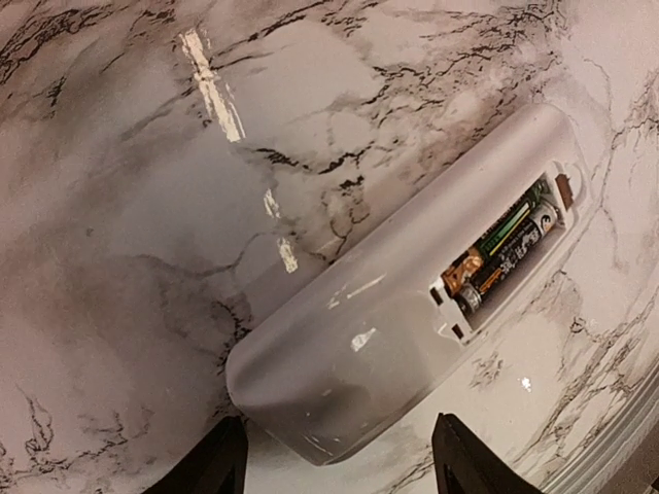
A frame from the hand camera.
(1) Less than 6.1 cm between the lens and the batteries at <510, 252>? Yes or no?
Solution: no
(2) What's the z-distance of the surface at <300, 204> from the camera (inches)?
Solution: 3.5 in
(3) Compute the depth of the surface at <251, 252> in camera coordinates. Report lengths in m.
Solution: 0.087 m
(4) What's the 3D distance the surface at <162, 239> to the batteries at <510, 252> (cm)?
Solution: 9.3 cm
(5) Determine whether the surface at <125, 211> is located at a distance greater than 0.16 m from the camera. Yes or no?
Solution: no
